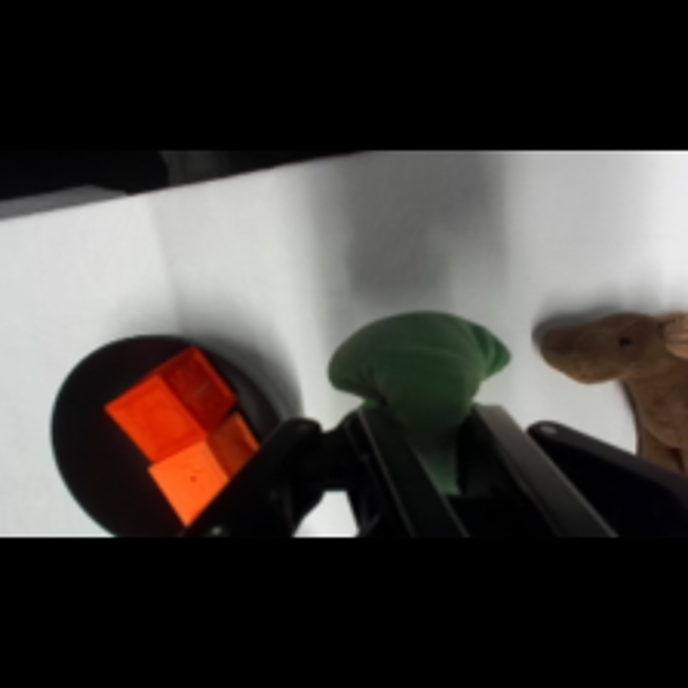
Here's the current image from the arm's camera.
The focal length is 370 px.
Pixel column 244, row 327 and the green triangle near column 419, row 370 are 209 millimeters apart.
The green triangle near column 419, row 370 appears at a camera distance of 128 millimeters.
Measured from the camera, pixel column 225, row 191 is 280 millimeters away.
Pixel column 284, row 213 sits 281 millimeters from the camera.
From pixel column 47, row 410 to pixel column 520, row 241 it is 424 millimeters.
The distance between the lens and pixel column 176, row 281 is 299 millimeters.
